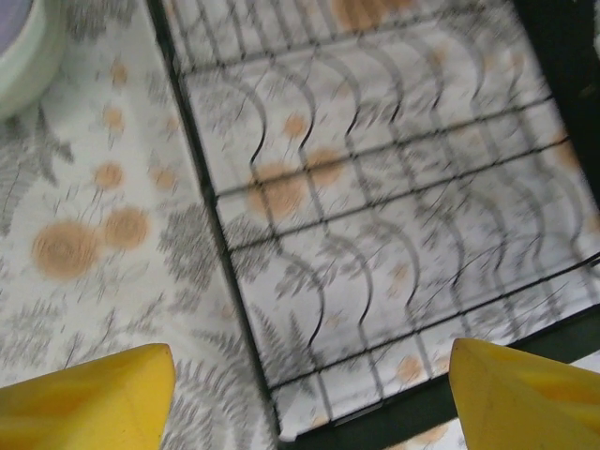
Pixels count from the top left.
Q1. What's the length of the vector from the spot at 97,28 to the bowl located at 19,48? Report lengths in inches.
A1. I get 3.6 inches.

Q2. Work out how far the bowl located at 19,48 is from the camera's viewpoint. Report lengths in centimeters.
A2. That's 19.5 centimeters.

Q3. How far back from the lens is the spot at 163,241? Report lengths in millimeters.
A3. 253 millimeters.

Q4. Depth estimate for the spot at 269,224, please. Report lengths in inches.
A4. Roughly 10.4 inches from the viewpoint.

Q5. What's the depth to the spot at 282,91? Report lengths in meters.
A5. I'd estimate 0.283 meters.

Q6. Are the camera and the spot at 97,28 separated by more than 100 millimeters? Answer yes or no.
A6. Yes

